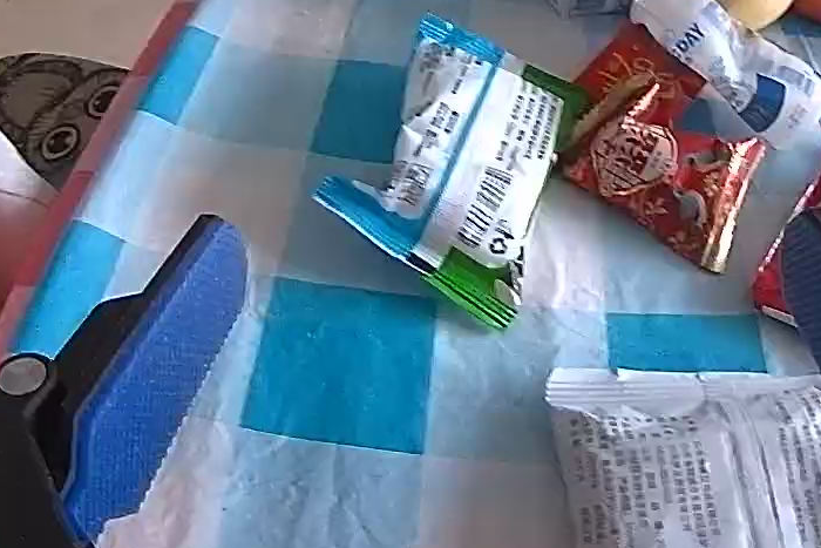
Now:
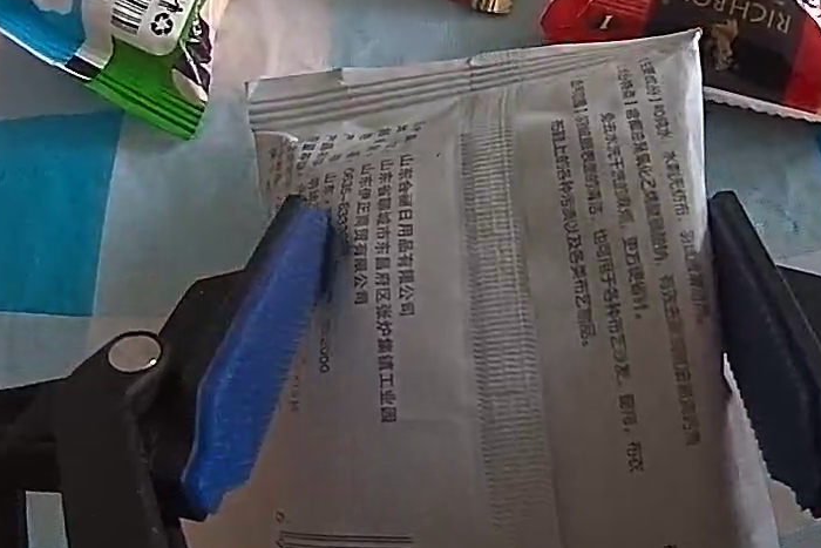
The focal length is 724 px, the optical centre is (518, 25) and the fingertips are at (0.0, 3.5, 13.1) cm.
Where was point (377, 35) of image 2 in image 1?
[634, 276]
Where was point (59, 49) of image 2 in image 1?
[400, 245]
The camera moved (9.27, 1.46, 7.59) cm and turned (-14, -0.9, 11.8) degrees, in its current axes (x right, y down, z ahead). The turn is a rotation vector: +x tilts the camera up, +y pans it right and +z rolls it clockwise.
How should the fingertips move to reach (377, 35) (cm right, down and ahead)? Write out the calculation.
Match in image 1: (634, 276)
Lens distortion: small
Without the rotation = (634, 276) rotated by (14, 0.9, -11.8) degrees = (669, 63)
Parallax in x = 669 - 377 = 292 px
Pixels from centre = 669 - 518 = 151 px
Depth = (focal length * move right - pixels from centre * move ahead) / parallax = (724 * 9.27 - 151 * 7.59) / 292 = (6711.48 - 1146.09) / 292 = 5565.39 / 292 = 19.1 cm
Right of the camera = (x - centre x) * depth / focal length = (377 - 518) * 19.1 / 724 = -3.7 cm
Down from the camera = (y - centre y) * depth / focal length = (35 - 25) * 19.1 / 724 = 0.3 cm
Offset = (right, down, depth) - fingertips = (-3.7, 0.3, 19.1) - (0.0, 3.5, 13.1) = (-3.7, -3.2, 6.0) cm
If I closed now, would that point be between the fingertips? no
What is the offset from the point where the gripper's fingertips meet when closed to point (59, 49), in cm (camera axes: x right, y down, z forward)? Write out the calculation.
Match in image 1: (400, 245)
Lens distortion: too large to triangulate
Depth by eye: about 15.9 cm
Right of the camera: about -11.8 cm
Down from the camera: about 0.6 cm
Offset = (right, down, depth) - fingertips = (-11.8, 0.6, 15.9) - (0.0, 3.5, 13.1) = (-11.8, -2.9, 2.8) cm
If I closed now, would that point be between the fingertips? no
